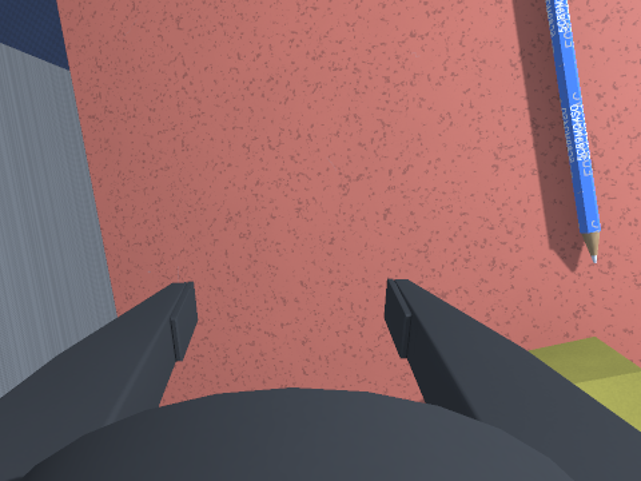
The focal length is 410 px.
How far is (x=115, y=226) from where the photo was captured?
0.231 m

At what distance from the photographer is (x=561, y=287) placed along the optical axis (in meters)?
0.184

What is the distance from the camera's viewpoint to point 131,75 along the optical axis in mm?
221

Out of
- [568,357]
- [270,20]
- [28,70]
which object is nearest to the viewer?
[568,357]

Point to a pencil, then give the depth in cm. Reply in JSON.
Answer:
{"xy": [574, 123], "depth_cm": 17.2}

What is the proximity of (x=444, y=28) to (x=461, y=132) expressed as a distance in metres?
0.047

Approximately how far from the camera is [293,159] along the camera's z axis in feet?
0.673

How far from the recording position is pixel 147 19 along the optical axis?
217mm

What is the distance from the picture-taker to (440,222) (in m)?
0.193

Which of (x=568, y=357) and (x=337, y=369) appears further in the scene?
(x=337, y=369)

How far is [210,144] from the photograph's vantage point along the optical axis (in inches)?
8.43

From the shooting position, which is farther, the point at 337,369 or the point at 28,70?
the point at 28,70

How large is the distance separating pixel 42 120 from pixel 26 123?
0.092 feet

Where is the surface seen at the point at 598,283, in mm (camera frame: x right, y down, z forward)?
(117, 18, 181)

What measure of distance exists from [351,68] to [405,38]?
0.027m

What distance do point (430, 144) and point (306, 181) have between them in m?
0.061

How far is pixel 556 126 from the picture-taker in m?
0.180

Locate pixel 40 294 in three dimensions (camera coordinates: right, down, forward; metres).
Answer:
(-0.356, 0.069, 0.490)
